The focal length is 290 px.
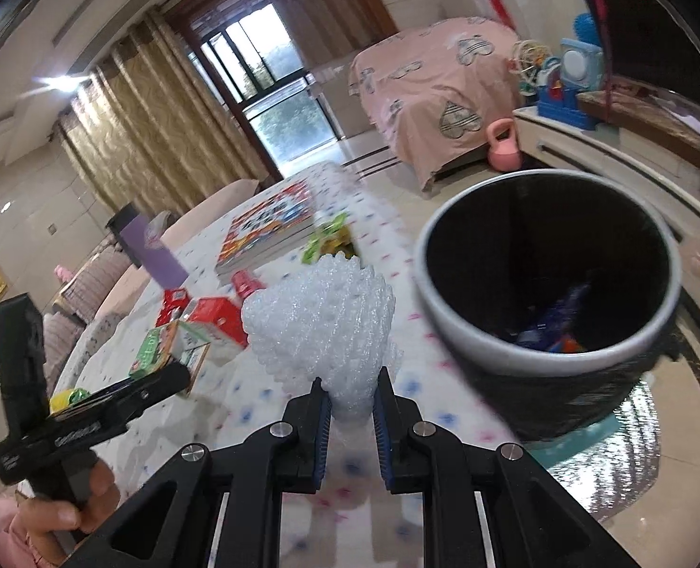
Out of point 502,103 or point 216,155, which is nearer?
point 502,103

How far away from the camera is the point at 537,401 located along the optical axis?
116mm

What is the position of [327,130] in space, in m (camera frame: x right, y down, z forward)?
(-0.271, -1.928, 3.292)

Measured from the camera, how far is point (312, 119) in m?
3.19

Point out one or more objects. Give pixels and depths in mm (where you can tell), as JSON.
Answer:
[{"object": "white bin", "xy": [484, 347], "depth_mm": 135}, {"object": "white foam net", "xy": [323, 319]}, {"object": "carton", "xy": [166, 347]}]

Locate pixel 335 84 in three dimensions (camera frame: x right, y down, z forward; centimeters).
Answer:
(-16.2, -234.2, 282.5)

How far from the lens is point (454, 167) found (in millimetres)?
1337

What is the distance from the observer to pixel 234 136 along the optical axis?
1896mm

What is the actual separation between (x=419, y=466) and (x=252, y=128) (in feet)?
8.28

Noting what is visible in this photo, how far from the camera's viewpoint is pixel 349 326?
0.395 feet

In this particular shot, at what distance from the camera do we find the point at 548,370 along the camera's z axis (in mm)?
111

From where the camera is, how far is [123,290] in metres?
1.53

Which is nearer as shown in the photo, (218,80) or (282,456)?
(282,456)

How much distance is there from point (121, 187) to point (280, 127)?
80.60 inches

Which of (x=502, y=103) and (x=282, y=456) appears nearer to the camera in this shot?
(x=282, y=456)

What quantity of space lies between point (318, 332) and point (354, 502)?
0.10 metres

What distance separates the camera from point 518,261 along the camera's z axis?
0.910 feet

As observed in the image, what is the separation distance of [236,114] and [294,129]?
4.815 ft
